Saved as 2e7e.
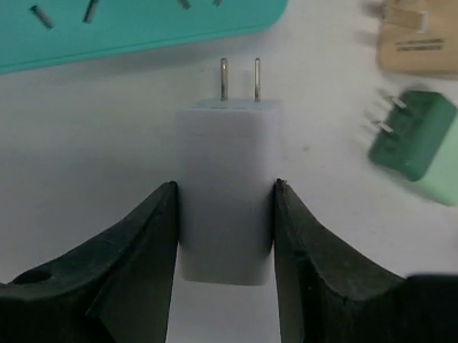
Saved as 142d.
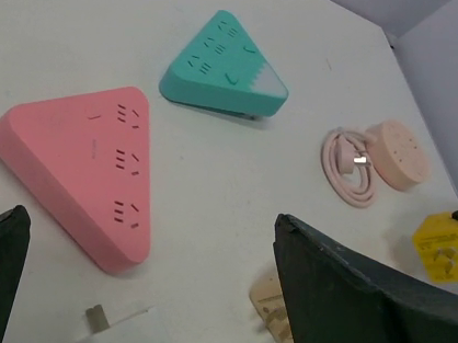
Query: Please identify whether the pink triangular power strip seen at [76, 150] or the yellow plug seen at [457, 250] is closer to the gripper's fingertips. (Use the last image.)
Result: pink triangular power strip
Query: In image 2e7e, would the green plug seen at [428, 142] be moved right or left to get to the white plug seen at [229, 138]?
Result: left
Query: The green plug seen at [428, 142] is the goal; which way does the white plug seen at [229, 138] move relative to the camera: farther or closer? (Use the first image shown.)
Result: farther
